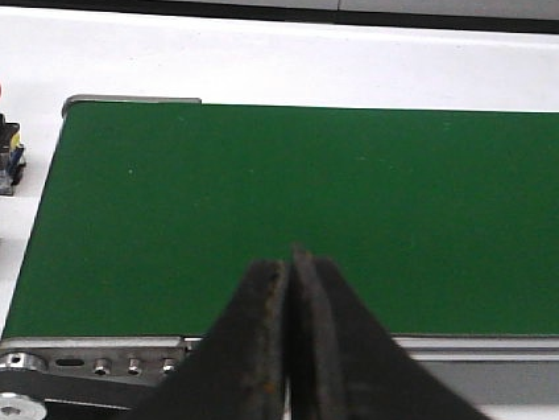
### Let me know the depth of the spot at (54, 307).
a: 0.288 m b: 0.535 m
a

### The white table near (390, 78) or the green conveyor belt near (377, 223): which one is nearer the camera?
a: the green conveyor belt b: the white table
a

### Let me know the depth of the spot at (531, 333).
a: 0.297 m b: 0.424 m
a

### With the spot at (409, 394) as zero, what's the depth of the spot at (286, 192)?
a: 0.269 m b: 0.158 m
a

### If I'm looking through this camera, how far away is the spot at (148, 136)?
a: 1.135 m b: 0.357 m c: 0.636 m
b

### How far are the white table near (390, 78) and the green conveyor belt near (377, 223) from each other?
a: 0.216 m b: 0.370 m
a

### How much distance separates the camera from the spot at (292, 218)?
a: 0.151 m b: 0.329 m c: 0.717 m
b

